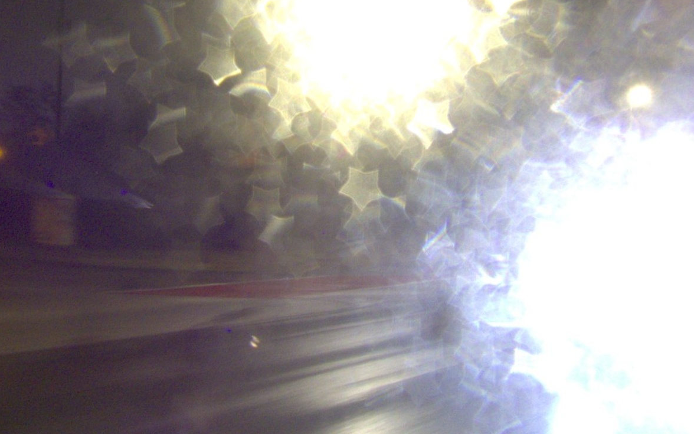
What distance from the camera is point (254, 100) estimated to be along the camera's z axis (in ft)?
130

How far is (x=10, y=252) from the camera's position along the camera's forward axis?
1980 centimetres

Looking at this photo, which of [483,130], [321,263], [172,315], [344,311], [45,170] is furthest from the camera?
[483,130]

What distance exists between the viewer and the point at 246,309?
32.0 feet

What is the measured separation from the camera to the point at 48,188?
89.9ft

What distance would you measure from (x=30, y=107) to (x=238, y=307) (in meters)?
35.2

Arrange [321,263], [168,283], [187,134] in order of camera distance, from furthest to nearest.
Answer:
1. [187,134]
2. [321,263]
3. [168,283]

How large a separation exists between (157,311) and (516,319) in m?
5.68

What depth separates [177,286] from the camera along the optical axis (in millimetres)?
13453

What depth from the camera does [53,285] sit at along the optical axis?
40.3 ft

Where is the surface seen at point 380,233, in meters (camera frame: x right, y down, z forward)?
(1.78, 0.89, 32.81)

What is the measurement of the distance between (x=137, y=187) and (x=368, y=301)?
14610 mm

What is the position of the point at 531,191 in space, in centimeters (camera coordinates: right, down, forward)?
(1582, -212, 5325)

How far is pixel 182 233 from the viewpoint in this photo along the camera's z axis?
25.5 metres

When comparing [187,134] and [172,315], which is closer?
[172,315]

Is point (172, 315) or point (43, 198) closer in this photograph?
point (172, 315)

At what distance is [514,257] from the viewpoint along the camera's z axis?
23.4m

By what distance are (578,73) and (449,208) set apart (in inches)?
1238

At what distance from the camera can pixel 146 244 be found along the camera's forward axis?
24.4 m

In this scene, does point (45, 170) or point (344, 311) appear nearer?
point (344, 311)

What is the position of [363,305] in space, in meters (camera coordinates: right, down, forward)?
(0.29, 1.58, 10.96)

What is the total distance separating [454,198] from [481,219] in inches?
285

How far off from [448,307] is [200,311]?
14.2 feet
